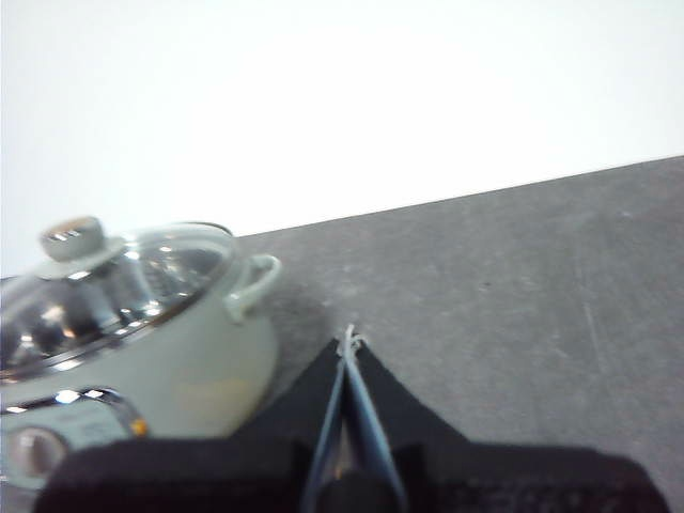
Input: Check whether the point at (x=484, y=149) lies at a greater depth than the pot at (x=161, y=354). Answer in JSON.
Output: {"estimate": true}
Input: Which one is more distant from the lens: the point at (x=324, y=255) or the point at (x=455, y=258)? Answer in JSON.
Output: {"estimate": "point at (x=324, y=255)"}
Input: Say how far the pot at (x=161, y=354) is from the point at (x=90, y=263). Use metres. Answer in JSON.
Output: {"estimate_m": 0.104}
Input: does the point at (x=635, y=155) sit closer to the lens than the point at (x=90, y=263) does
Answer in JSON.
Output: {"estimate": false}
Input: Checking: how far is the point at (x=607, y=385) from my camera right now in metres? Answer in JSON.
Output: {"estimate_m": 0.367}
